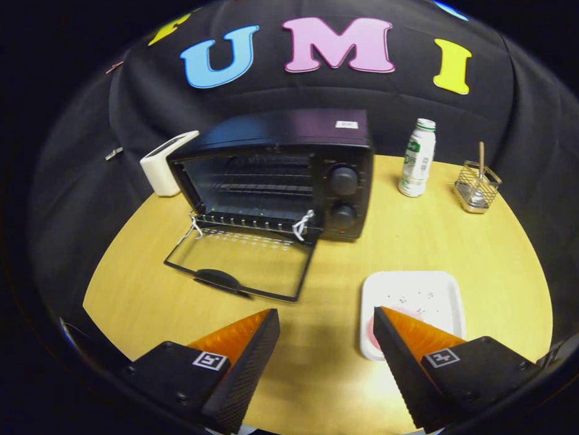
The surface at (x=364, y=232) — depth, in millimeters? 353
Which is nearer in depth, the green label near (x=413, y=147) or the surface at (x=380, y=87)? green label near (x=413, y=147)
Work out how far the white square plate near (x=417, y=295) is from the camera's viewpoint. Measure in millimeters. 238
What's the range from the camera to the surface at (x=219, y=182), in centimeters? 44.1
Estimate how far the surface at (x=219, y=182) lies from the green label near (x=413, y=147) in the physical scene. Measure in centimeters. 42.8
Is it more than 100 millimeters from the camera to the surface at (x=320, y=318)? Yes
